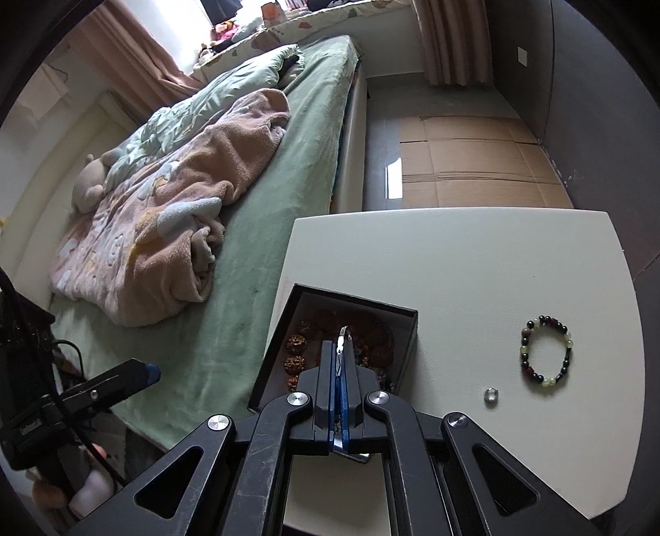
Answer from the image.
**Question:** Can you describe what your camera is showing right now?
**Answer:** My gripper is reaching over an open box of brown beads on a white table, with a bracelet and a small silvery object nearby and a bed with a green sheet and a pink blanket beyond.

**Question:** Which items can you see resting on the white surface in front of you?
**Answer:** There is an open dark box holding brown beads, a beaded bracelet and a small silvery object.

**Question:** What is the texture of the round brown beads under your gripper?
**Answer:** They have a rough, bumpy and grooved surface.

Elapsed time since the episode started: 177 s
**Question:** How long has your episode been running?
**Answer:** 177 seconds

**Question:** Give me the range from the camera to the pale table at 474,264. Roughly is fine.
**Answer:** 224 mm

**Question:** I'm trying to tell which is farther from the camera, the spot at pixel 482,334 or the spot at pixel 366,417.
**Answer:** the spot at pixel 482,334

